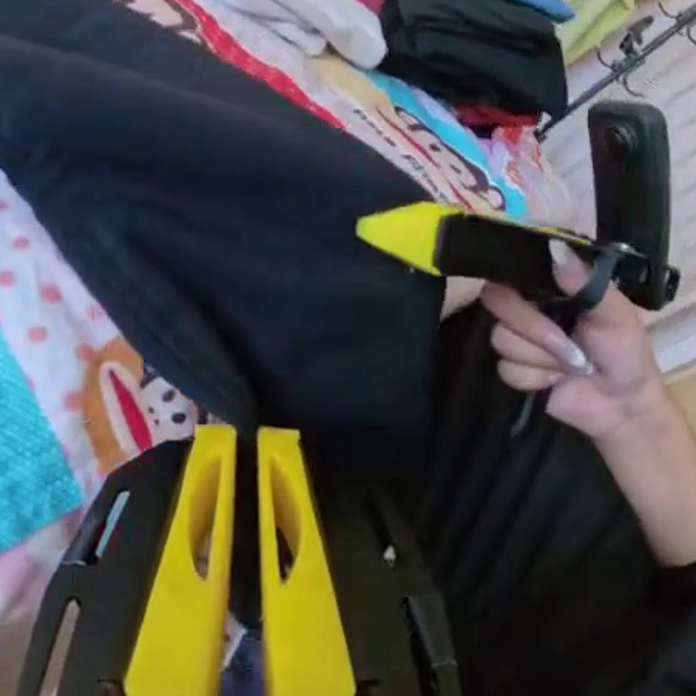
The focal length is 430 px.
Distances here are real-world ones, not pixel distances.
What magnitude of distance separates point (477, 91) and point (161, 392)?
2.292ft

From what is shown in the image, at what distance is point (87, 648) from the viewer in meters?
0.050

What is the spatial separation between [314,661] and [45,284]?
17.9 centimetres

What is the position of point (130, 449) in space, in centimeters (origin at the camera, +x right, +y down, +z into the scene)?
(-8.9, 4.0, 16.0)

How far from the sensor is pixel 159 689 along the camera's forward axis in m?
0.048

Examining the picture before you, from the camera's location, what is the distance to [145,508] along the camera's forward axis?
82 mm

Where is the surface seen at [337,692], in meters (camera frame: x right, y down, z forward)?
(0.001, 0.052, 0.054)

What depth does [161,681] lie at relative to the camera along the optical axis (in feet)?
0.160

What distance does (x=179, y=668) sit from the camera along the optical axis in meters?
0.052

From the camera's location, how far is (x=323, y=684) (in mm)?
55

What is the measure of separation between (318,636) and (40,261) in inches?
7.32

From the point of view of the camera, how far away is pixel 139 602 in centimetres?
6.1

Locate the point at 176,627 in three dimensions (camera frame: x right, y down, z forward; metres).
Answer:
(-0.027, 0.046, 0.058)

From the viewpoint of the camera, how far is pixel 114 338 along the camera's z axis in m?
0.170

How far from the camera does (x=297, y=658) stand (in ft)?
0.191
